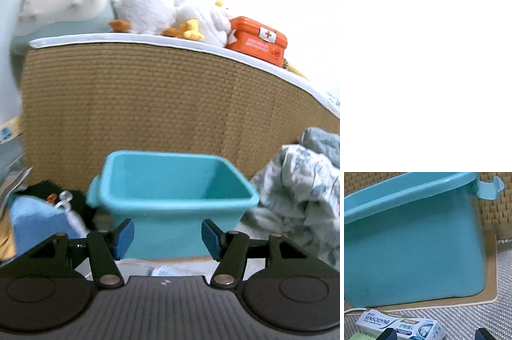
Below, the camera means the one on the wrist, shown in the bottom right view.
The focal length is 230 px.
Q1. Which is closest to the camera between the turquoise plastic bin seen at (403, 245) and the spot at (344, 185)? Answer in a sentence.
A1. Depth-wise, of the turquoise plastic bin seen at (403, 245) and the spot at (344, 185), the nearer is the turquoise plastic bin seen at (403, 245).

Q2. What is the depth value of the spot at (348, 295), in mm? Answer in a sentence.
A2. From the viewpoint of this photo, the spot at (348, 295) is 341 mm away.

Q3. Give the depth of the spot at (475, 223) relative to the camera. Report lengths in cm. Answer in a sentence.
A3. The z-distance from the camera to the spot at (475, 223) is 27 cm.

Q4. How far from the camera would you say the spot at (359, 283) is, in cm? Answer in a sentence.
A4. Relative to the camera, the spot at (359, 283) sits at a depth of 32 cm.

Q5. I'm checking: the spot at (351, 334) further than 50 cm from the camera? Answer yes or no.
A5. No

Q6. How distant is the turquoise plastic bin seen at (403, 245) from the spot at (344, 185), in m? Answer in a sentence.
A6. Between the spot at (344, 185) and the turquoise plastic bin seen at (403, 245), the distance is 0.31 m.

